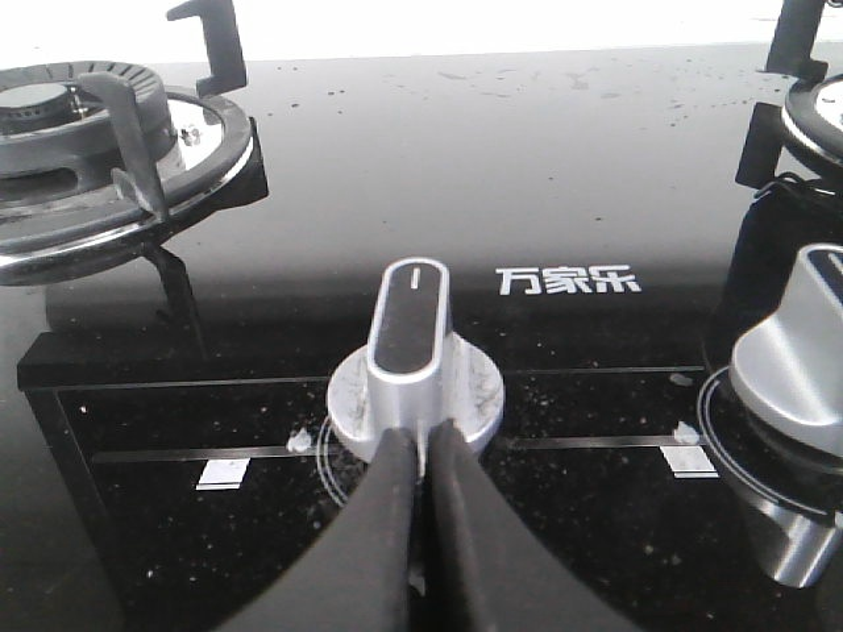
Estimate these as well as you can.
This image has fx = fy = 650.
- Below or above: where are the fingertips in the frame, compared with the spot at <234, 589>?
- Above.
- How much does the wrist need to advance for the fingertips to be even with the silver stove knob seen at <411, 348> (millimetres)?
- About 27 millimetres.
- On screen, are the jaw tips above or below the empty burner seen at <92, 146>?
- Below.
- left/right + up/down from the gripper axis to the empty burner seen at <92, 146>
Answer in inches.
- 5.4 inches to the left, 1.2 inches up.
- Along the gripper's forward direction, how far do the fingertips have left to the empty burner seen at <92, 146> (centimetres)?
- About 18.9 centimetres.
